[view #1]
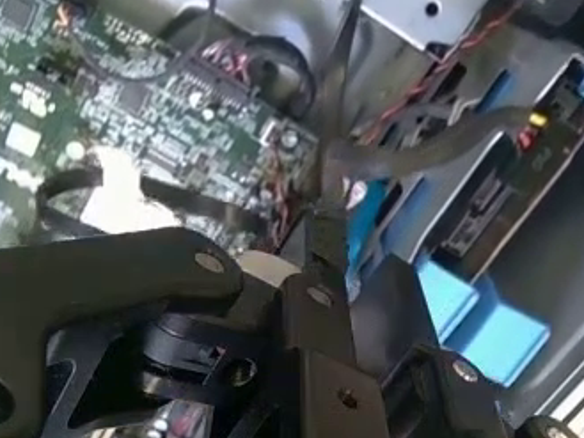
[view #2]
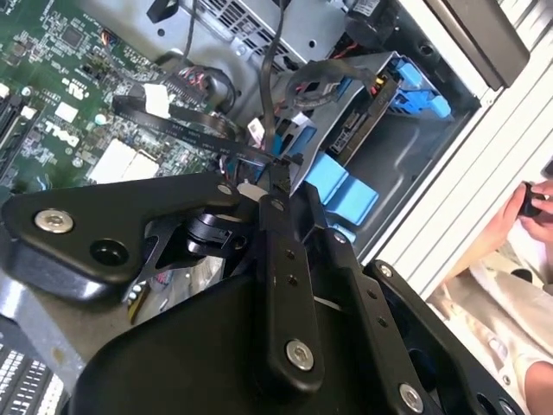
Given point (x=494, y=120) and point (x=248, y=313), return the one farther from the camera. point (x=494, y=120)
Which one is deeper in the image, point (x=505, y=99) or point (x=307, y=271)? point (x=505, y=99)
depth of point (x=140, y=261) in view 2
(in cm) 7.1 cm
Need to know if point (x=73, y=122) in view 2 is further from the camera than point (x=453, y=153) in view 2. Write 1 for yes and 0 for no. 1
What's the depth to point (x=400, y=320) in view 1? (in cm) 13.4 cm
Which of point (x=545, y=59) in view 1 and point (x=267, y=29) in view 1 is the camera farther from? point (x=267, y=29) in view 1
